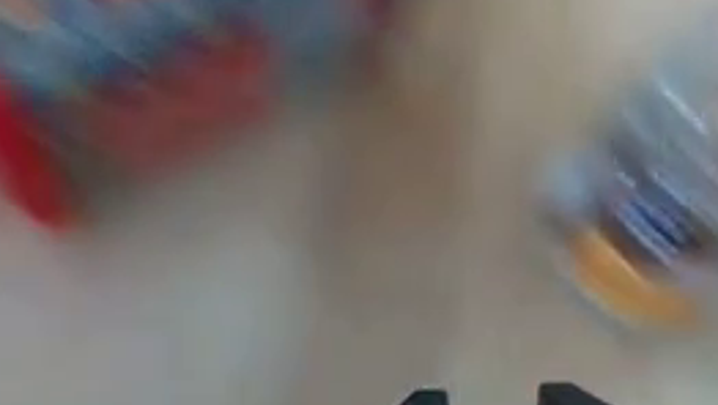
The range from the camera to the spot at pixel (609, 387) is 6.6 in.
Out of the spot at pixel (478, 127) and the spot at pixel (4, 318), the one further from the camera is the spot at pixel (478, 127).
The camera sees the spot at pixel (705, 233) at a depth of 5.8 in.
